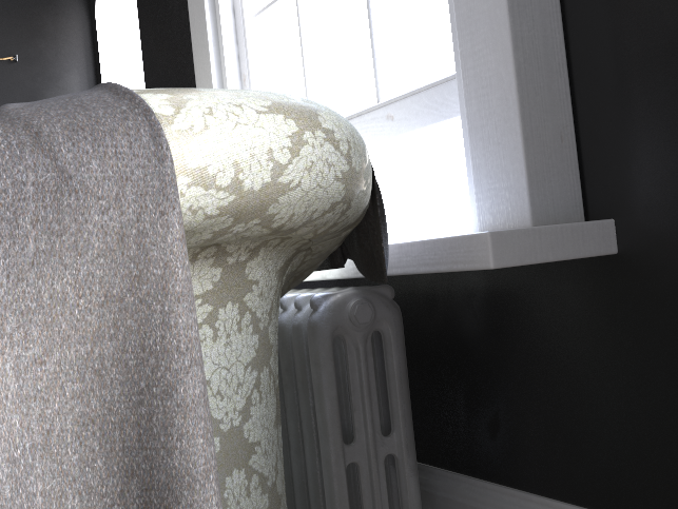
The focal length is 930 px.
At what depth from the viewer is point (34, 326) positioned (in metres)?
0.96

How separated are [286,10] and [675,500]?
1.90 meters

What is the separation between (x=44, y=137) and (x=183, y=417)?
327 mm

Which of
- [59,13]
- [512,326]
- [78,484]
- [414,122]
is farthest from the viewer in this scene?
[59,13]

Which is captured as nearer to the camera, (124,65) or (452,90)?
(452,90)

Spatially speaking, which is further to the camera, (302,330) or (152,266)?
(302,330)

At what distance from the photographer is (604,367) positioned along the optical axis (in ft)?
5.99

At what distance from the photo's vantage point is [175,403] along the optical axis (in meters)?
1.00

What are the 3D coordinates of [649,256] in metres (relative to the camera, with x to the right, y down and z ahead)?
(0.57, 0.00, 1.69)

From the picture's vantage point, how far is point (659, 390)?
1700mm

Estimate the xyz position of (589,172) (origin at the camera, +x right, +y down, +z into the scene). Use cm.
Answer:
(49, -16, 181)

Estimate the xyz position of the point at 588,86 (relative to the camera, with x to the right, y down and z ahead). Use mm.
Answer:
(486, -326, 1788)

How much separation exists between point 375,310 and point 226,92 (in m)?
1.08

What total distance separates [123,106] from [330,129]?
1.00 ft

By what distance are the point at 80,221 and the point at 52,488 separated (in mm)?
271

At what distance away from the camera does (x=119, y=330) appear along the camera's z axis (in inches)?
39.2

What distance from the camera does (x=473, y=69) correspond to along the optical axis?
74.2 inches

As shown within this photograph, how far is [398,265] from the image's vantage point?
1.92 metres

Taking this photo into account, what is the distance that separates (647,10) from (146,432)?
1.17 metres

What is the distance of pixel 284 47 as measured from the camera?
297 cm

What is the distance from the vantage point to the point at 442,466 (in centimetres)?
240

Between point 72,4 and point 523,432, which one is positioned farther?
point 72,4

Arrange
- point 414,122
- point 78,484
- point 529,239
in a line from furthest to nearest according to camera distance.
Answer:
1. point 414,122
2. point 529,239
3. point 78,484
